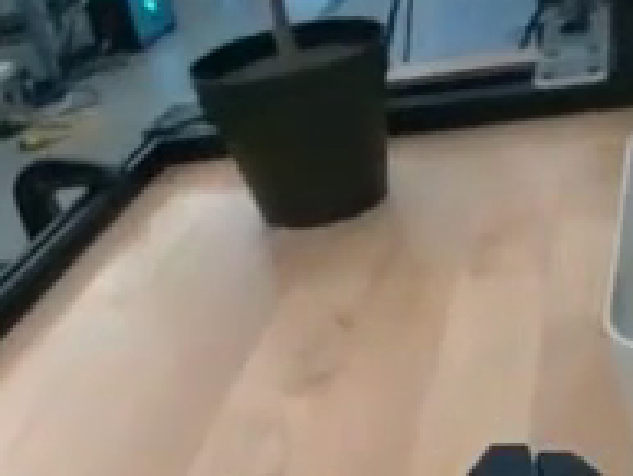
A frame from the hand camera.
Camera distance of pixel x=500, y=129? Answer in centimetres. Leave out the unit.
71.8
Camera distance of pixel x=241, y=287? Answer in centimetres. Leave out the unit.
58.5
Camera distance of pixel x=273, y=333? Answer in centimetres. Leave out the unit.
52.8
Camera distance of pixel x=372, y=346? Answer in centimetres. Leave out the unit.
49.3
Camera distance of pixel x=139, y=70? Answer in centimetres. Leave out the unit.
446.9
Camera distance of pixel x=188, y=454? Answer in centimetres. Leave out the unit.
45.0
